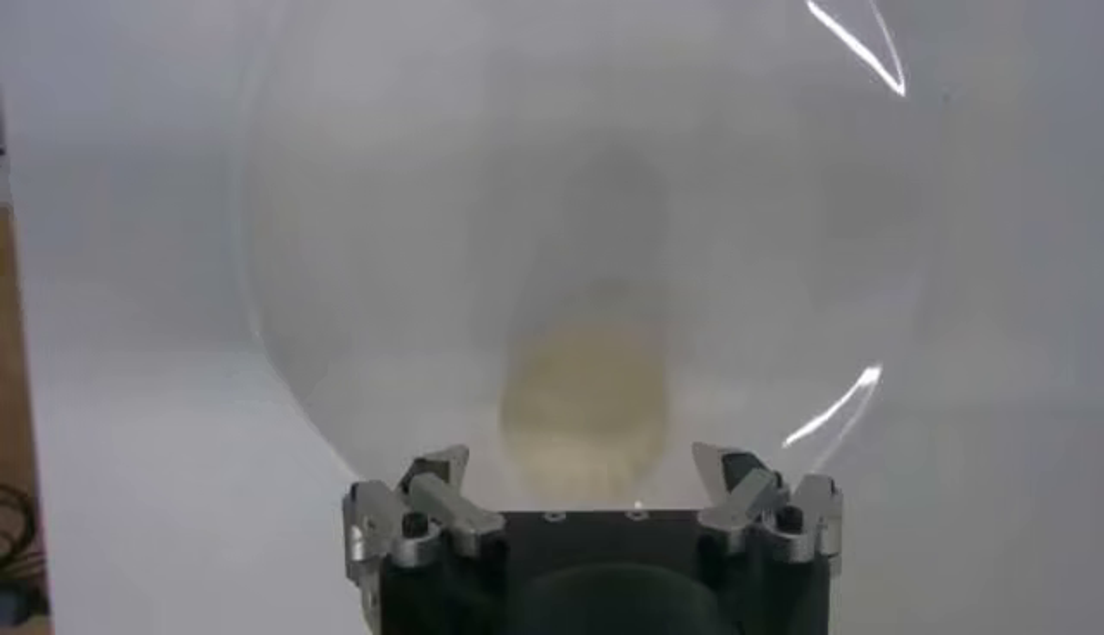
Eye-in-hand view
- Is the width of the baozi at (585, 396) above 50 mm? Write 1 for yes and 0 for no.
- 1
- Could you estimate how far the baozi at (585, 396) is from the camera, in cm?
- 27.7 cm
